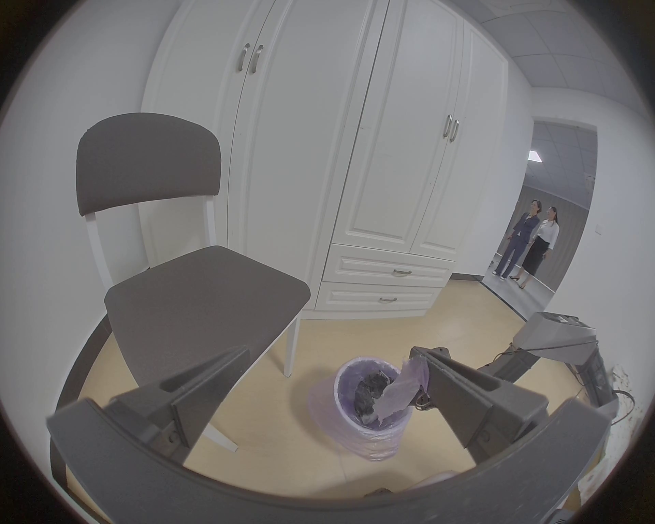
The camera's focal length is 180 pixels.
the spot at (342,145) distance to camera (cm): 53.3
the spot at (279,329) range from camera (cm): 31.0
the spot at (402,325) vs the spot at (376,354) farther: spot at (402,325)
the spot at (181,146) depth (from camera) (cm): 30.5
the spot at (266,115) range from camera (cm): 44.0
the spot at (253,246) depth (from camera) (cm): 65.1
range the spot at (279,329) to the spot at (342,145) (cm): 58.2
